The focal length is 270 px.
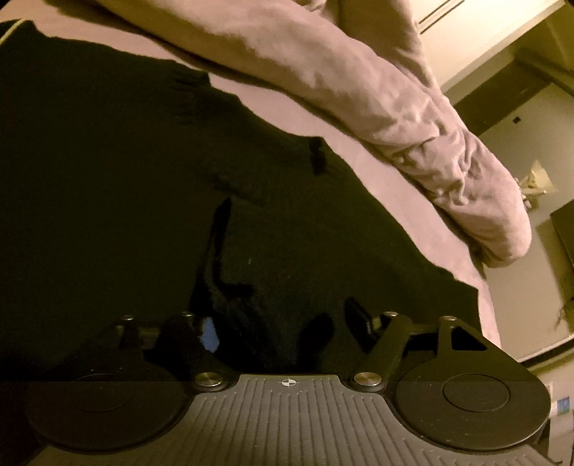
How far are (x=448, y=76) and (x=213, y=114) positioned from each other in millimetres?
2008

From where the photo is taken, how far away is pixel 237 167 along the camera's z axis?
0.644 ft

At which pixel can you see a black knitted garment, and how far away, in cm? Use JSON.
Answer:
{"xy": [107, 161], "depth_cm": 13.5}

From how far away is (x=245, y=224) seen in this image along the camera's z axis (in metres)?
0.176

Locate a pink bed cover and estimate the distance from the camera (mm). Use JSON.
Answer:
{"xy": [394, 200], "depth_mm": 375}

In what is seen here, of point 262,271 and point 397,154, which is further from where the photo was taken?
point 397,154

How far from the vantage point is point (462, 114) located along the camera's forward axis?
99.47 inches

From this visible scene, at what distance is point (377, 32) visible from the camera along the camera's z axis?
402 millimetres

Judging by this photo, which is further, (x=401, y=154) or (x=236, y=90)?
(x=401, y=154)

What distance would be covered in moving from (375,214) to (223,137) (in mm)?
171

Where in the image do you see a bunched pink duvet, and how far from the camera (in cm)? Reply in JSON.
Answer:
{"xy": [358, 72], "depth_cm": 31.1}

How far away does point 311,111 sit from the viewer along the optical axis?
1.127 feet

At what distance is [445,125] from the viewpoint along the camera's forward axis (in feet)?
1.355

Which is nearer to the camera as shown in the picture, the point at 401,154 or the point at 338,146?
the point at 338,146

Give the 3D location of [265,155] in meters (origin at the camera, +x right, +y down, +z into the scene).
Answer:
(-0.018, -0.071, 0.223)

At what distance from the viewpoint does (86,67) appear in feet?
0.448

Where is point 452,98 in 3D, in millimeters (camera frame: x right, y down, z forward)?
(2069, -1767, 2609)

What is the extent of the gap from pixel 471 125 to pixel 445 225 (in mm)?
2935

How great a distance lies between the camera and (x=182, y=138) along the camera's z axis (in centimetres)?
17.5

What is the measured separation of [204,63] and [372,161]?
27.8 cm
